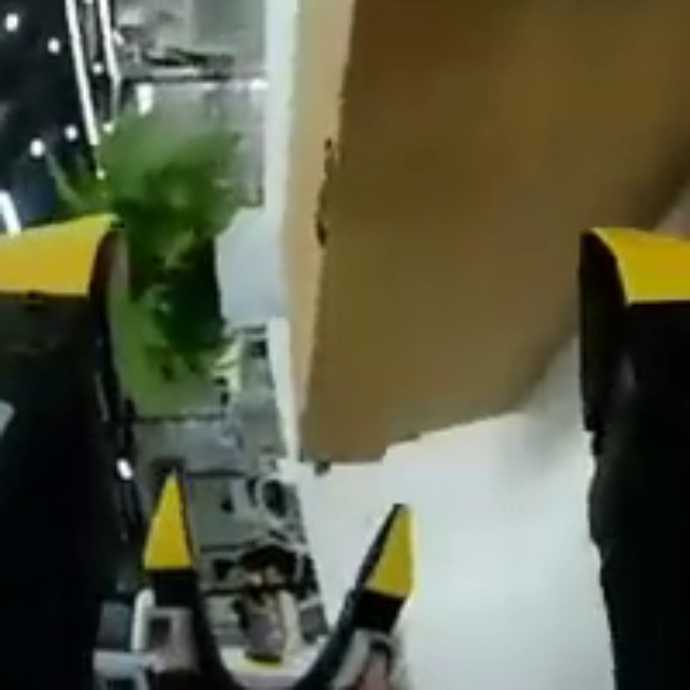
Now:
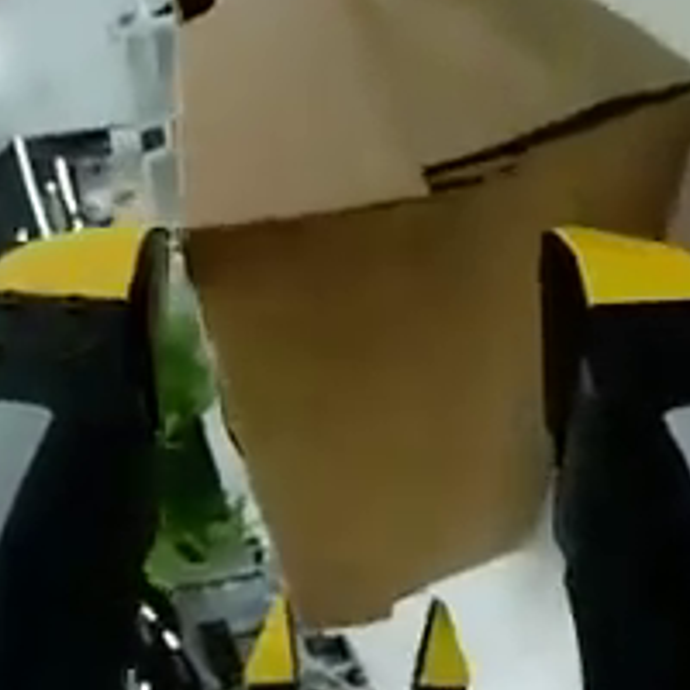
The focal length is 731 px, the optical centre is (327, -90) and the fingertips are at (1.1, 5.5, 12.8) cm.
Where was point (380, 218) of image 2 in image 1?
[520, 6]
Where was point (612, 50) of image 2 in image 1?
out of view
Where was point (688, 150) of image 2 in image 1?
out of view
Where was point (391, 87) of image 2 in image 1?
out of view
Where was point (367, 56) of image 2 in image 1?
out of view
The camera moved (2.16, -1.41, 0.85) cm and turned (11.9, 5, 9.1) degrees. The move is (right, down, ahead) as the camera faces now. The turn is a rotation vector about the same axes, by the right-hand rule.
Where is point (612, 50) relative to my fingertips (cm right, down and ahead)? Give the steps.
In image 1: out of view, so can't triangulate
Depth ≈ 15.2 cm
Right of the camera ≈ 6.3 cm
Down from the camera ≈ 3.1 cm
Offset = (right, down, depth) - fingertips = (6.3, 3.1, 15.2) - (1.1, 5.5, 12.8) = (5.2, -2.4, 2.4) cm
Is that point where the fingertips would close? no
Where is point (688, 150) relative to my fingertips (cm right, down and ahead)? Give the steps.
In image 1: out of view, so can't triangulate
Depth ≈ 14.7 cm
Right of the camera ≈ 8.3 cm
Down from the camera ≈ 5.5 cm
Offset = (right, down, depth) - fingertips = (8.3, 5.5, 14.7) - (1.1, 5.5, 12.8) = (7.2, 0.0, 1.9) cm
Is that point where the fingertips would close? no
